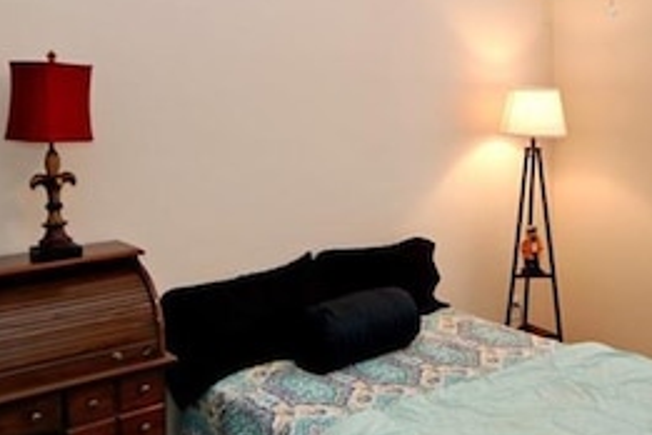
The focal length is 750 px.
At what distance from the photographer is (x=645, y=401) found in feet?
8.31

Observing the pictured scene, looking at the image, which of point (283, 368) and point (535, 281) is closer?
point (283, 368)

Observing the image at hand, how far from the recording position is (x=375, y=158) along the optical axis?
3.82 meters

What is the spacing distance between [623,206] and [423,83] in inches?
53.9

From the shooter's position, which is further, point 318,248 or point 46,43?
point 318,248

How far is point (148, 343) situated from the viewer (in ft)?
8.89

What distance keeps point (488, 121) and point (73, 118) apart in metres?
2.43

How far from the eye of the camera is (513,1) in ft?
13.9

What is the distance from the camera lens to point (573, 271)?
4531 millimetres

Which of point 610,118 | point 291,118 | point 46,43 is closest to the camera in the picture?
point 46,43

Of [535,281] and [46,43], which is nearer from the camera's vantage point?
[46,43]

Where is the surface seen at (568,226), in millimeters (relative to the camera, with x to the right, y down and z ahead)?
(1499, 47, 4512)

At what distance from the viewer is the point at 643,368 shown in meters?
2.80

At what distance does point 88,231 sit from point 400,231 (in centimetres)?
162

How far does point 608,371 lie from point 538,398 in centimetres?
37

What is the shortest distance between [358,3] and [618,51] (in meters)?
1.57

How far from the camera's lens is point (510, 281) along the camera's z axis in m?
4.49

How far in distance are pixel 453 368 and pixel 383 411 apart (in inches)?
21.9

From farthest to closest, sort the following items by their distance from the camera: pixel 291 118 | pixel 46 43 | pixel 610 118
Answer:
pixel 610 118
pixel 291 118
pixel 46 43

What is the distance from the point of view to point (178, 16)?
3.10 metres

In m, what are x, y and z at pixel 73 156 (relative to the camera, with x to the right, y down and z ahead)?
(-0.93, -0.25, 2.95)

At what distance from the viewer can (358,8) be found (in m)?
3.63

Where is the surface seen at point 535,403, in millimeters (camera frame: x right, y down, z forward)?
(725, 623, 2594)
